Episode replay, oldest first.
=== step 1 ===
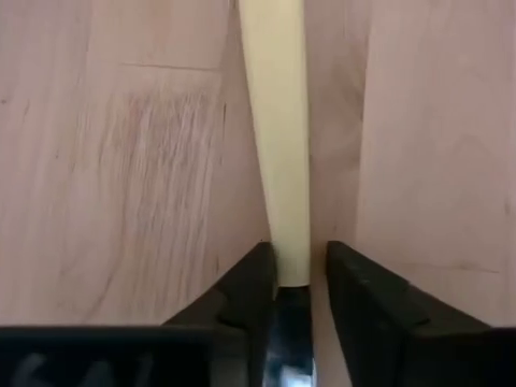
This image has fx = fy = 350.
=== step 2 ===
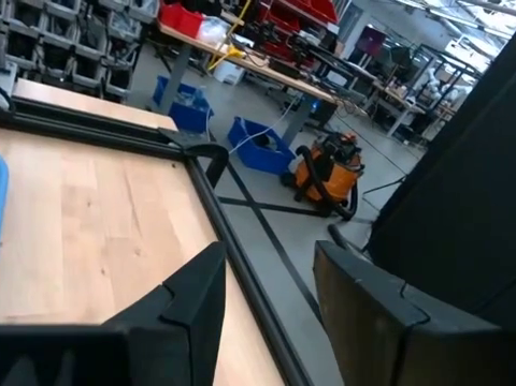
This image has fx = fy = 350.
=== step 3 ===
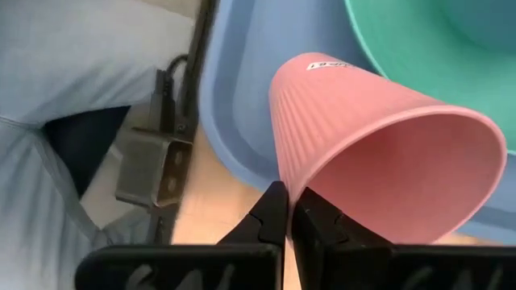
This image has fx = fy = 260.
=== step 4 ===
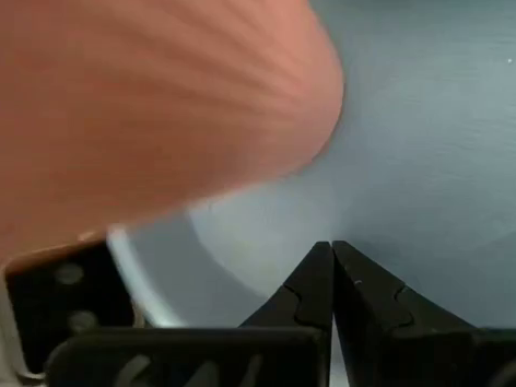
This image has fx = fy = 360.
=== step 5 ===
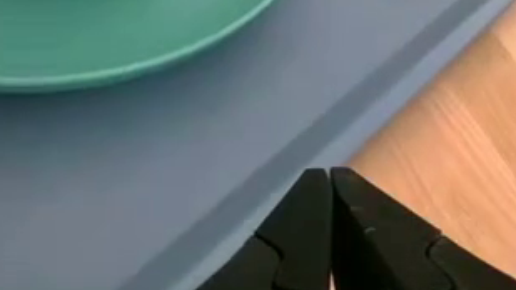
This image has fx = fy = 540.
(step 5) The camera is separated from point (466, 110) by 26 cm.
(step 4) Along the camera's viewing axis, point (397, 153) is 10 cm out.
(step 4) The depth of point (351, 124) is 10 cm.
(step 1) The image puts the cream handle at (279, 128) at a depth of 10 cm.
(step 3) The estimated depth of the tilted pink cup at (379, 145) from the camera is 14 cm.
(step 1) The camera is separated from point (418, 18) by 11 cm.
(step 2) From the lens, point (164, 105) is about 253 cm away.
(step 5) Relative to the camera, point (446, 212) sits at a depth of 23 cm.
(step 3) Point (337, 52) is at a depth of 19 cm.
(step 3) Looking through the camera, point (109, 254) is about 3 cm away.
